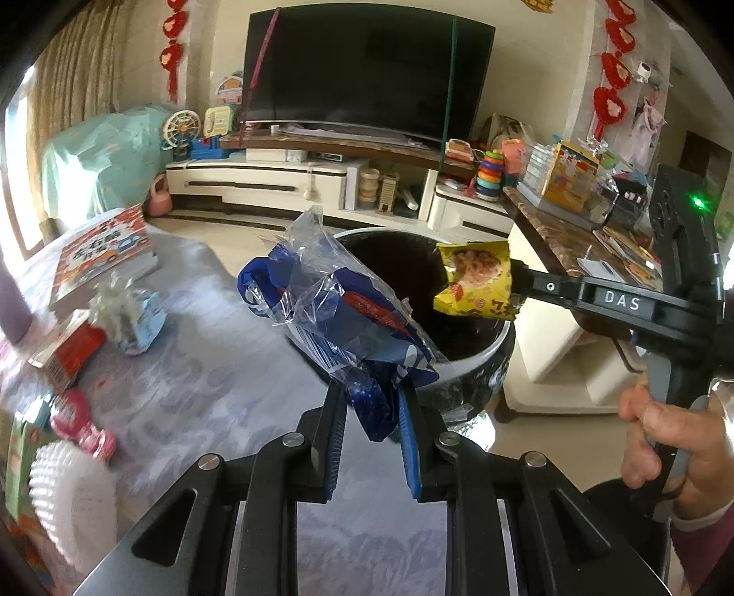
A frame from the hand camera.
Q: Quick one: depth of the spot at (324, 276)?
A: 10.7 cm
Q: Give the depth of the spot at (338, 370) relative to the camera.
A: 10.3 cm
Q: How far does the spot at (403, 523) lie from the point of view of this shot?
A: 13.0 cm
